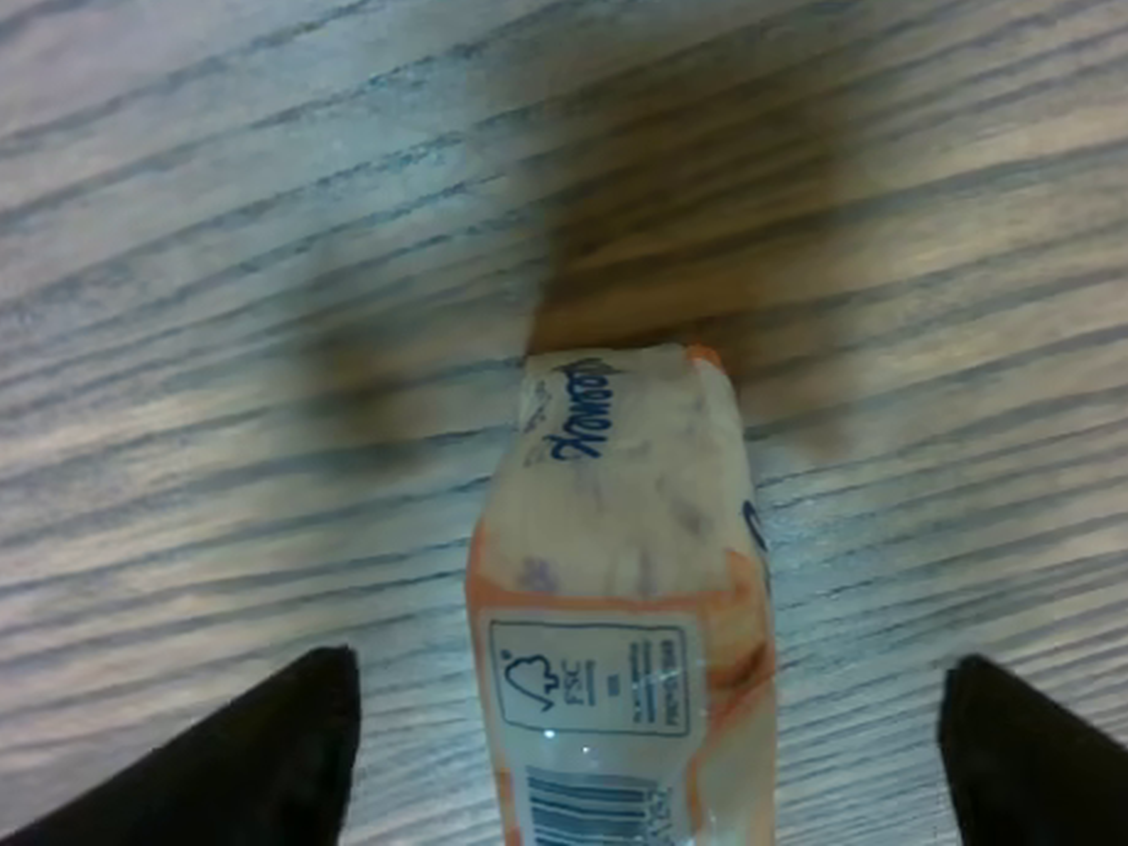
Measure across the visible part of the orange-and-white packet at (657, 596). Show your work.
True size ≈ 2.9 cm
Edge pixels: (467, 603), (768, 592)
Size in pixels = sqrt((768 - 467)^2 + (603 - 592)^2) = 301 px
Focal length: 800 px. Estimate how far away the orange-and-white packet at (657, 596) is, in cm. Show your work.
Depth = focal length * true size / size in pixels = 800 * 2.9 / 301 = 7.7 cm
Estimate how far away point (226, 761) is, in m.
0.07
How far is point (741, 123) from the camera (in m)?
0.10
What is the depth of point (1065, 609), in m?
0.13
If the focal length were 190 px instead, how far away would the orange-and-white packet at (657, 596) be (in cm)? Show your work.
Depth = focal length * true size / size in pixels = 190 * 2.9 / 301 = 1.8 cm
